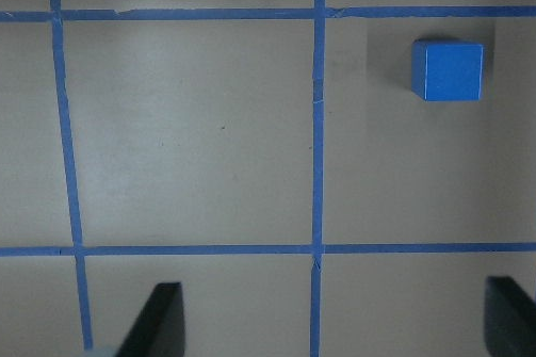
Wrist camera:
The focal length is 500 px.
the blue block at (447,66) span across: 6.0 cm
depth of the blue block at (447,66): 42.2 cm
